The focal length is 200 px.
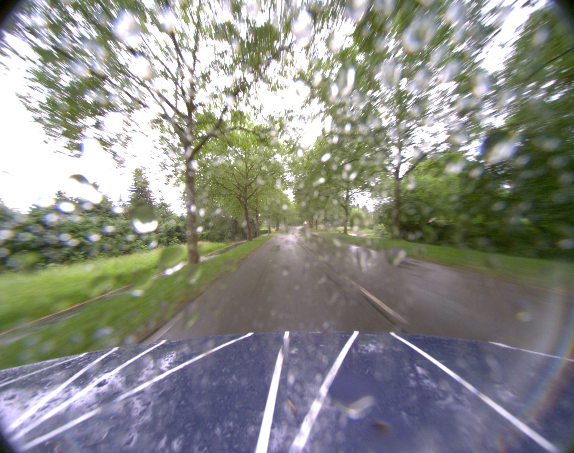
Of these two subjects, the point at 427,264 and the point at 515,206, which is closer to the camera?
the point at 427,264

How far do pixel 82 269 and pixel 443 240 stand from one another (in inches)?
1224

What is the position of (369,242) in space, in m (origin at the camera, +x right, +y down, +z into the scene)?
(6.12, 1.18, 15.09)

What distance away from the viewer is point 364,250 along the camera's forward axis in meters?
14.1

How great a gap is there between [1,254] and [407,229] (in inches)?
1440

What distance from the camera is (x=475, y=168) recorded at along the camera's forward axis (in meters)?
16.2

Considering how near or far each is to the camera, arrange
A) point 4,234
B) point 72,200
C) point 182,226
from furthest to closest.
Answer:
point 182,226 → point 72,200 → point 4,234

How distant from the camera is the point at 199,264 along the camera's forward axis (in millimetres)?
9575

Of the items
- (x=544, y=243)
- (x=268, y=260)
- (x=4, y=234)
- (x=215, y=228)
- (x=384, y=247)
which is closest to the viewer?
(x=268, y=260)

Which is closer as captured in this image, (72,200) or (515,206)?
(515,206)

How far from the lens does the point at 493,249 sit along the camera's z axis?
14.3 meters

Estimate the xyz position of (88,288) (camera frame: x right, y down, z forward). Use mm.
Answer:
(-10333, 3256, 10656)

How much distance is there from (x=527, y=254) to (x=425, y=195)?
10531 millimetres

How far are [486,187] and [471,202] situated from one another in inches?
62.9

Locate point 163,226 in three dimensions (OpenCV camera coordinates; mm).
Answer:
(-18645, 49, 30994)

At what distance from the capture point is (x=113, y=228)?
23.8 metres

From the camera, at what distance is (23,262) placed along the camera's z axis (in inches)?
601

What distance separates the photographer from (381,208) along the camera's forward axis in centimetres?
2545

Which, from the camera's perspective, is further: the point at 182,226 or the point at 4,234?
the point at 182,226

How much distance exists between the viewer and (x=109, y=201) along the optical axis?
1046 inches

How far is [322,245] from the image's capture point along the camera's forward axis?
16.8 meters

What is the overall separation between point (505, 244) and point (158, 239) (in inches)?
1488

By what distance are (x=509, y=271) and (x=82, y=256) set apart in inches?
1137
